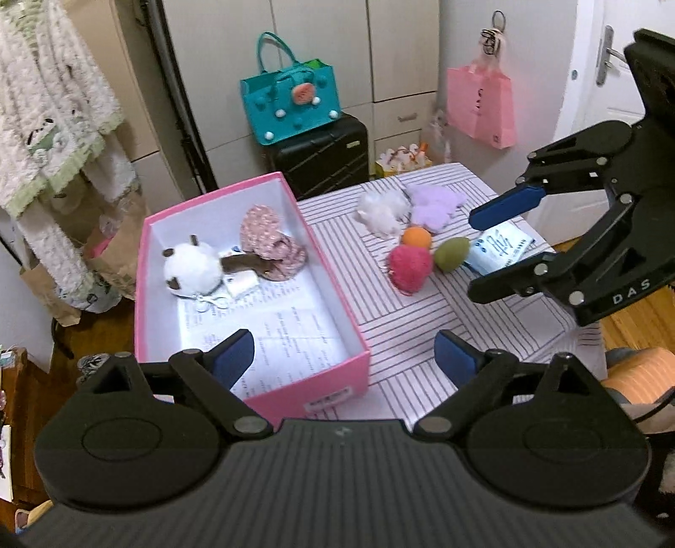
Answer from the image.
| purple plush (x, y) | 435,207 |
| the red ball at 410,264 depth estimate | 15 in. |
